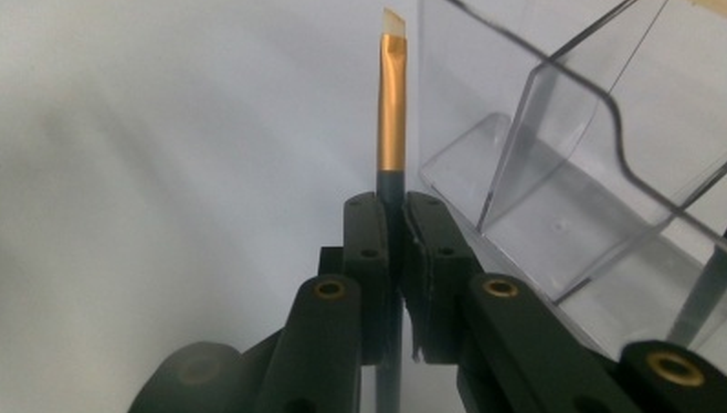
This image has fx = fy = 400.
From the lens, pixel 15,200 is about 21.4 centimetres away.
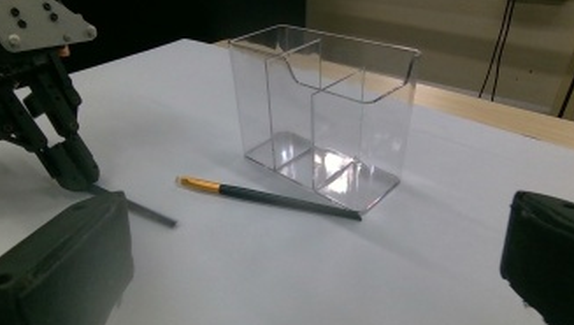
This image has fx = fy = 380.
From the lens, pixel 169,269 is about 23.4 centimetres away.
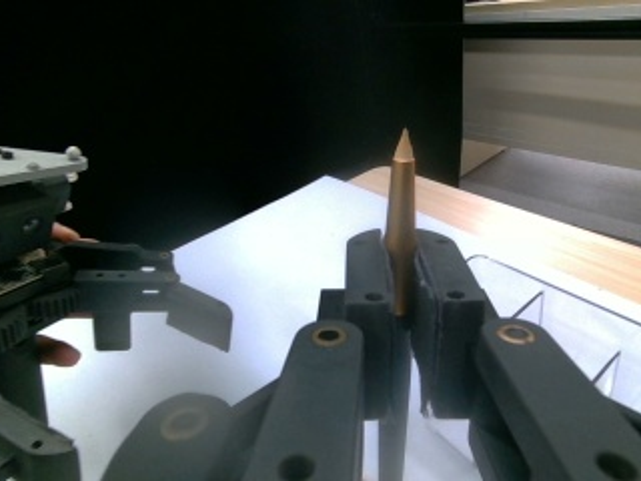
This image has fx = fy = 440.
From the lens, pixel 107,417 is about 34.1 centimetres away.
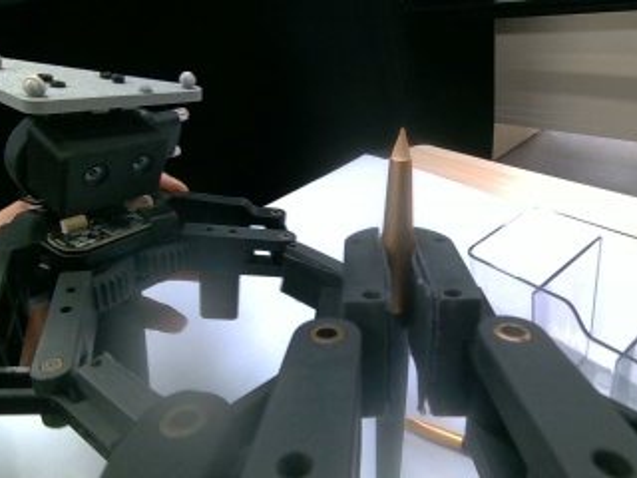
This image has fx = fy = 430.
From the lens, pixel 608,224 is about 40.1 centimetres away.
